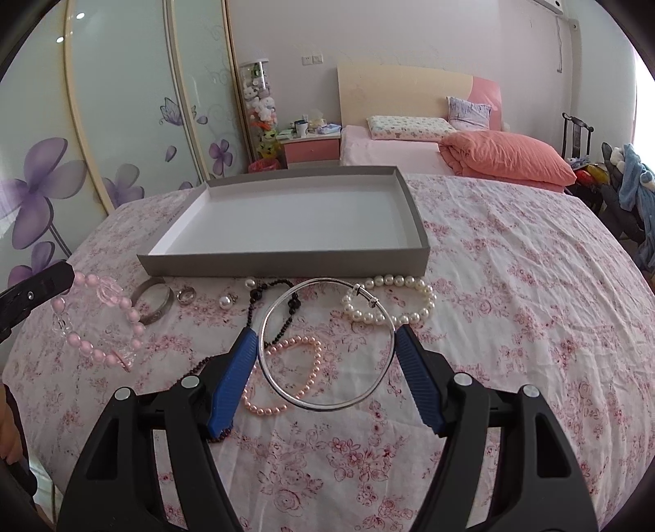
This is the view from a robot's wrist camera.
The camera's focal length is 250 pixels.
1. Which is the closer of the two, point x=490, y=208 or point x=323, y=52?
point x=490, y=208
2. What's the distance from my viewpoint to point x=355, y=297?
8.5 in
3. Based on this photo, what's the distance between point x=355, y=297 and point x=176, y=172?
57.1 in
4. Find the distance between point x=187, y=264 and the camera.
9.4 in
